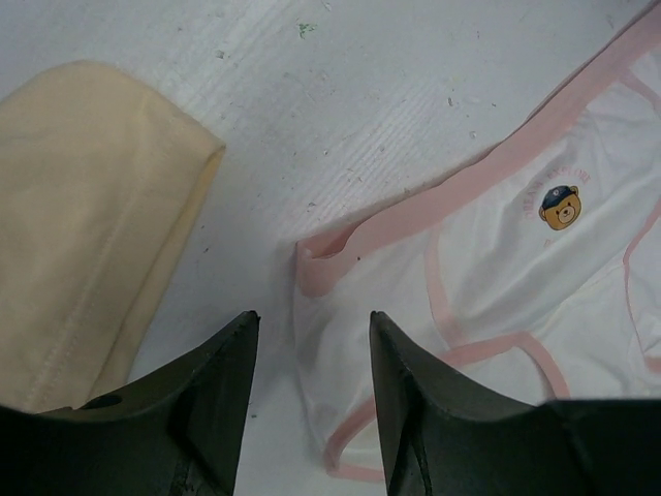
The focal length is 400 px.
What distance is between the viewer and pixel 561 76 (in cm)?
19.4

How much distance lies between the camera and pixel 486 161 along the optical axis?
7.29 inches

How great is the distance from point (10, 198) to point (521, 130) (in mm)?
205

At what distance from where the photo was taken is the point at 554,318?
0.22m

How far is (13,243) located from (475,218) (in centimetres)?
17.8

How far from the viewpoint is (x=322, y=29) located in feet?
0.50

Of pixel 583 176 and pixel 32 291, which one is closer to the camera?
pixel 32 291

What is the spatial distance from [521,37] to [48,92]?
0.19 meters

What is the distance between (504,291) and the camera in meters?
0.21

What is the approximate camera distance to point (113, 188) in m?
0.13

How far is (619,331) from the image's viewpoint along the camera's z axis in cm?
24.6

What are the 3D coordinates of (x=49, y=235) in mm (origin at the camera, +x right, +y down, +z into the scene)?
(-92, -5, 127)

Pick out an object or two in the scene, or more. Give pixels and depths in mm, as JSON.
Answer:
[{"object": "beige garment", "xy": [72, 207], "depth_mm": 129}]

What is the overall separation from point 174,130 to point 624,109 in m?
0.22

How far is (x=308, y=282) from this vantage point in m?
0.17

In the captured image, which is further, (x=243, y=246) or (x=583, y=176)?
(x=583, y=176)

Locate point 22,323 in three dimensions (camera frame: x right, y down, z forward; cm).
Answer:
(-10.0, 2.3, 12.6)

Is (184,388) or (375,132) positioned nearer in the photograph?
(184,388)
